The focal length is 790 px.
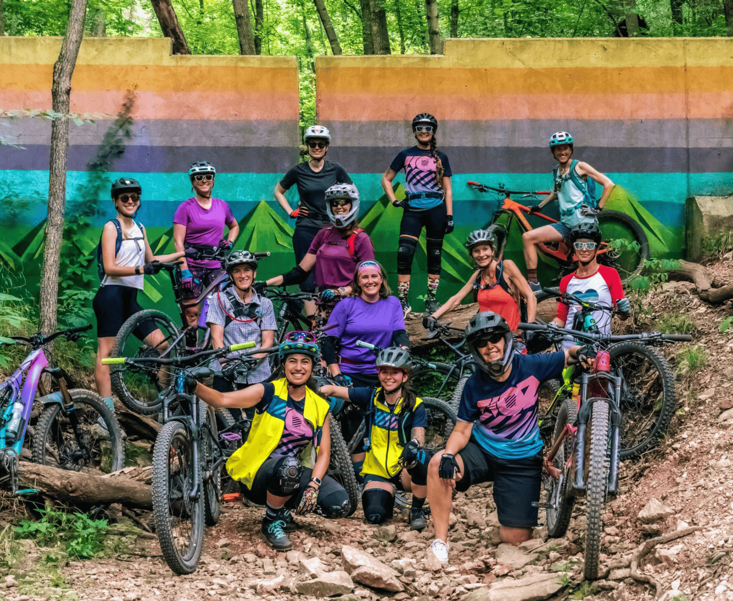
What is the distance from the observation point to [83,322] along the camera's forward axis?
361 inches

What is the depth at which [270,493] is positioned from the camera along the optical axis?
18.2ft

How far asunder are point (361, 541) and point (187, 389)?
69.8 inches

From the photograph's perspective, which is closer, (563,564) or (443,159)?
(563,564)

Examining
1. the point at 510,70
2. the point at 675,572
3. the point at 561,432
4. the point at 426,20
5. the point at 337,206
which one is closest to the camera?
the point at 675,572

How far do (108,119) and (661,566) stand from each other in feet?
25.8

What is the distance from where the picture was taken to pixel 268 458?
5543 millimetres

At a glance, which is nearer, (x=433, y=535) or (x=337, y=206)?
(x=433, y=535)

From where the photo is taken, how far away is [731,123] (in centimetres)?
959

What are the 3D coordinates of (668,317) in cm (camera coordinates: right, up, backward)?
(301, -17, -785)

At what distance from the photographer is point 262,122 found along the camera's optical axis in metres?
9.54

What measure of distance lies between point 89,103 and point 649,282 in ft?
22.5

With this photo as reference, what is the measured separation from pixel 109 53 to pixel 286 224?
295 cm

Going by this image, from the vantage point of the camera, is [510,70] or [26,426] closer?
[26,426]

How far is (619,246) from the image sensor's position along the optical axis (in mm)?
8531

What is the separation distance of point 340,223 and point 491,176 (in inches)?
116

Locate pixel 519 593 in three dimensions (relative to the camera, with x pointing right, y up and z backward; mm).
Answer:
(873, -1671, -4484)

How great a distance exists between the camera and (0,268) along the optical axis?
30.8 feet

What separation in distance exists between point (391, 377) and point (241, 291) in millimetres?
1562

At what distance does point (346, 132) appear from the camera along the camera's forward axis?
9.51m

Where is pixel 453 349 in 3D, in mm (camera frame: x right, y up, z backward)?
(794, -446, -7148)

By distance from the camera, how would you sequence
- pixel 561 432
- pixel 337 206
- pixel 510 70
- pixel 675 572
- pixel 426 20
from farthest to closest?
pixel 426 20 → pixel 510 70 → pixel 337 206 → pixel 561 432 → pixel 675 572

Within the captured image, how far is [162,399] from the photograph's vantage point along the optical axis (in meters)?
5.33
